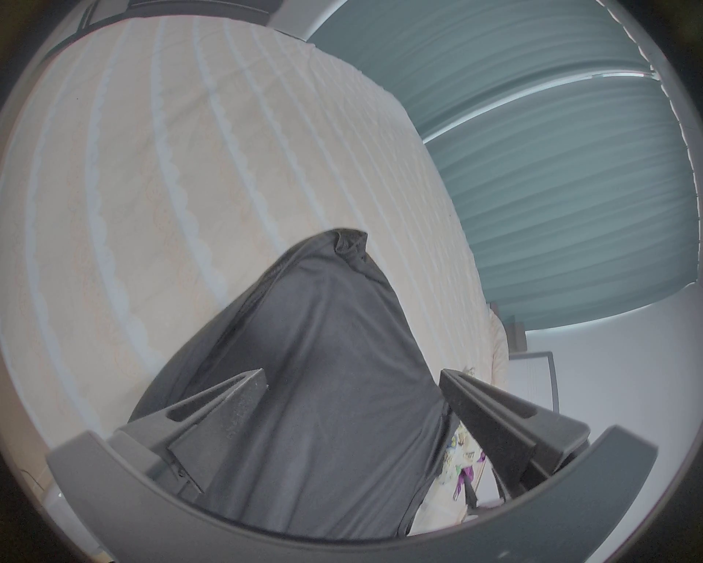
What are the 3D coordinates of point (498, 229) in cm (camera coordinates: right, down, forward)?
(108.1, -38.0, 114.8)

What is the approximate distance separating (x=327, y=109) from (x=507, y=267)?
62.57 inches

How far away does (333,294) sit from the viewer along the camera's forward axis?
0.743 feet

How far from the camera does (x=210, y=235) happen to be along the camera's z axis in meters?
0.144

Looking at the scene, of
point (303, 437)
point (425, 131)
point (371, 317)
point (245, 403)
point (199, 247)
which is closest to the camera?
point (245, 403)

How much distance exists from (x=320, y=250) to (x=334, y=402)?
181mm

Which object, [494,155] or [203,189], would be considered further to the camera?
[494,155]

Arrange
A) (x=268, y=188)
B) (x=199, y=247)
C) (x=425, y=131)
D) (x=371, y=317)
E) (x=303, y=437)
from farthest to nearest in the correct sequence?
(x=425, y=131)
(x=371, y=317)
(x=268, y=188)
(x=303, y=437)
(x=199, y=247)

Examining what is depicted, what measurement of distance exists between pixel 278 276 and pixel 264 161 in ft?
0.472

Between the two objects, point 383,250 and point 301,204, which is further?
point 383,250

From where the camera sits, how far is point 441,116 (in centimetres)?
97.0

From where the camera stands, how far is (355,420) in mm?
212

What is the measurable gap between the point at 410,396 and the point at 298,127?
49.2 cm

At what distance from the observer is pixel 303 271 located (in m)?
0.206

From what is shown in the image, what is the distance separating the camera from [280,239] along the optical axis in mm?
195

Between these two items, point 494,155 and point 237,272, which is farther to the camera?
point 494,155

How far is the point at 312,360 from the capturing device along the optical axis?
0.192 m

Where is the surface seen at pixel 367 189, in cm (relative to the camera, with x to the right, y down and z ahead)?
(3.0, -17.5, 34.0)

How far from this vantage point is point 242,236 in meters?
0.166

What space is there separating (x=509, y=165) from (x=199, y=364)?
5.374 ft

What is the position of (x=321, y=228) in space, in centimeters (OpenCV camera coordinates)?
(-3.8, -6.9, 24.0)

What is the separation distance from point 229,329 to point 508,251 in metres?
1.674

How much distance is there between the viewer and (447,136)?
1.034 meters
